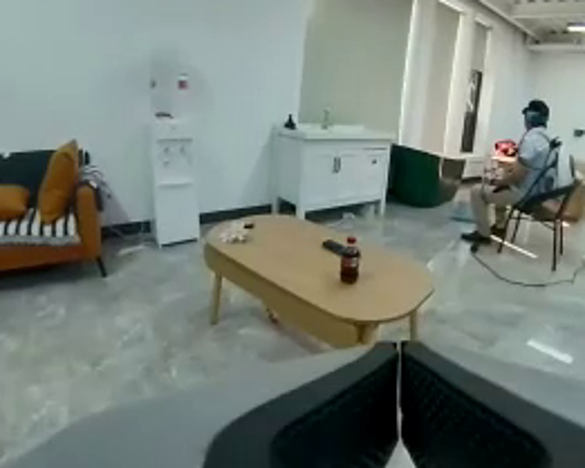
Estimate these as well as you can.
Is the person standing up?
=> No, the person is seated on a chair.
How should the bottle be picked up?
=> Grip it gently around the body and keep it upright while lifting.
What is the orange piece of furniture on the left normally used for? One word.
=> Sitting
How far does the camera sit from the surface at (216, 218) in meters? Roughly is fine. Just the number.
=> 3.0
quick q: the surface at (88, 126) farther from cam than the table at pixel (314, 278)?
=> Yes
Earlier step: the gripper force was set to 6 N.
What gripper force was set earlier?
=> The gripper force was set to 6 N.
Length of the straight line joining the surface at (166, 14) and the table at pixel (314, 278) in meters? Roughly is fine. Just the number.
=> 2.2
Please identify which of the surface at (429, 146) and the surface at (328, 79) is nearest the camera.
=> surface at (328, 79)
